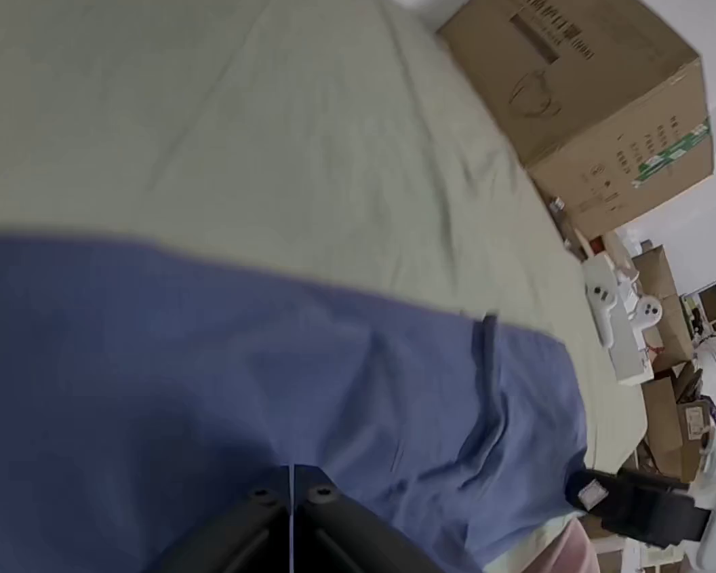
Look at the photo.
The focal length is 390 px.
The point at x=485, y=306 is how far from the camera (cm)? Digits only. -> 33.0
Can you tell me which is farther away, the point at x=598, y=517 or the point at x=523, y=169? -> point at x=523, y=169
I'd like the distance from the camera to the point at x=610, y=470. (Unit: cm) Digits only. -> 45.7
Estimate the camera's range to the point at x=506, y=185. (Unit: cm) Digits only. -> 56.4
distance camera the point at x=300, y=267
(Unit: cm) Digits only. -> 20.0
